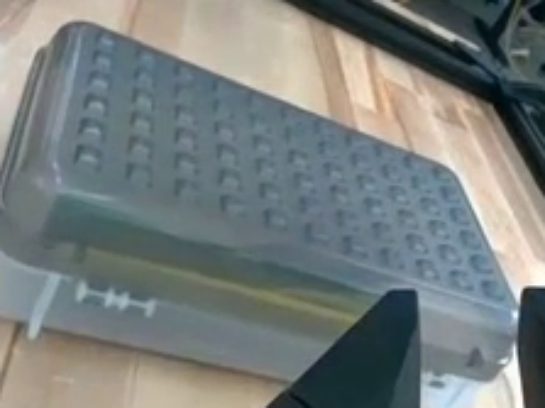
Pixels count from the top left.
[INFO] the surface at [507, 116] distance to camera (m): 0.745
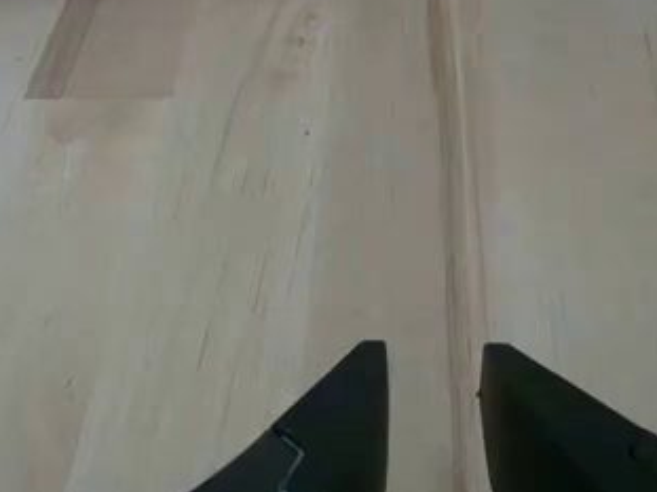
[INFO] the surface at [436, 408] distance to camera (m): 0.142
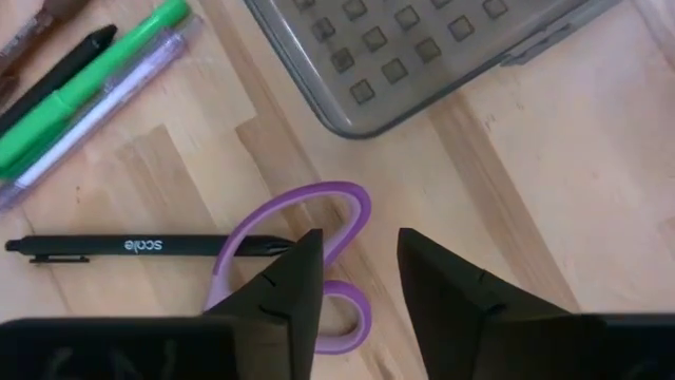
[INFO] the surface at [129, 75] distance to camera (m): 0.163
